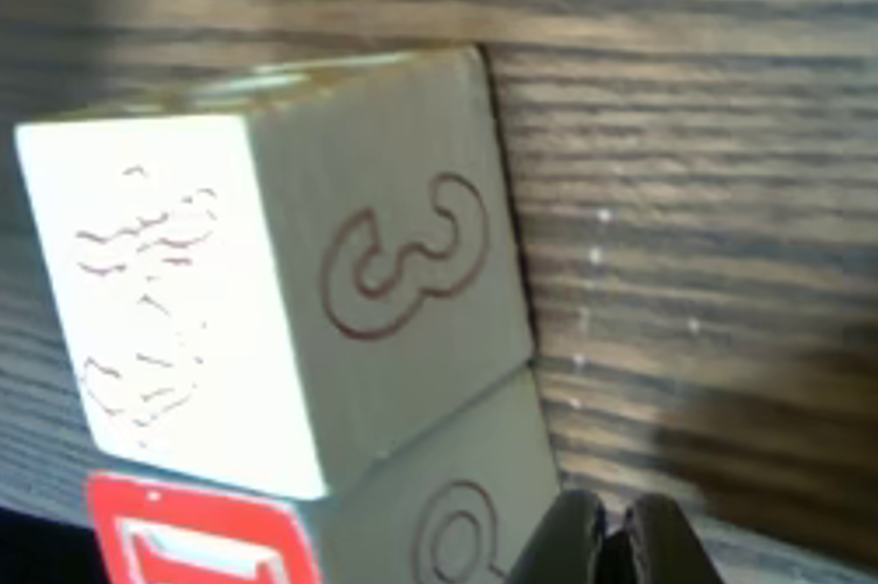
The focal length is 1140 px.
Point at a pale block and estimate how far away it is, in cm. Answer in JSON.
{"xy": [274, 204], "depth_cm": 8.2}
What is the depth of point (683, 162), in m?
0.096
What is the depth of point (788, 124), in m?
0.090
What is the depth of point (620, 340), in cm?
10.4
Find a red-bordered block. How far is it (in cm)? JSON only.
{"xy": [211, 564], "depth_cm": 9.4}
